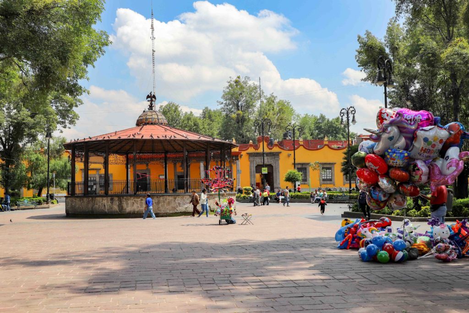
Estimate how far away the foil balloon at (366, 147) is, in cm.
874.2
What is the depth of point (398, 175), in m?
8.117
